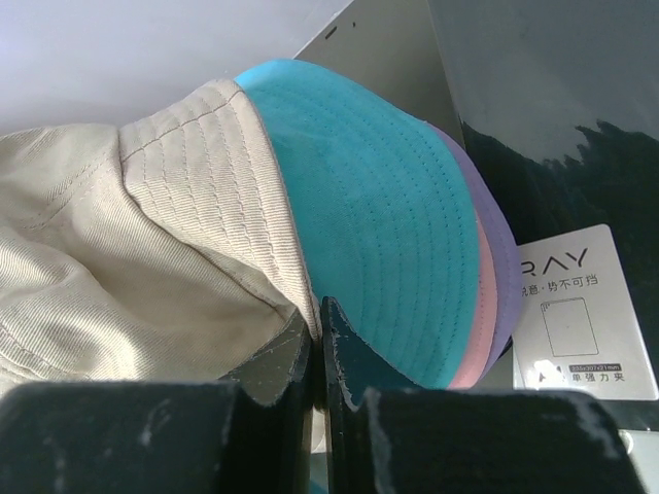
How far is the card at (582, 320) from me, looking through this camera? Around 7.8 inches.
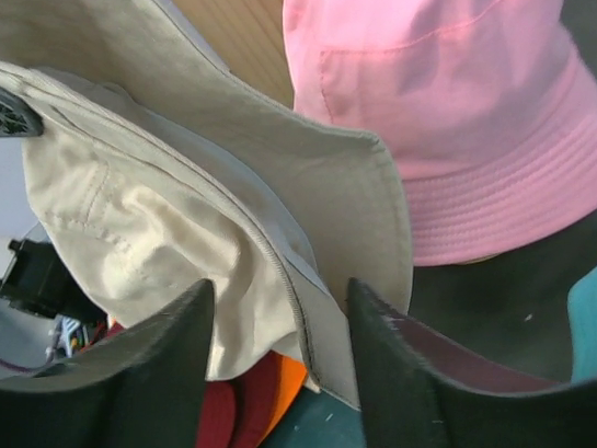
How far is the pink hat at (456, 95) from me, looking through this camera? Around 8.9 inches.
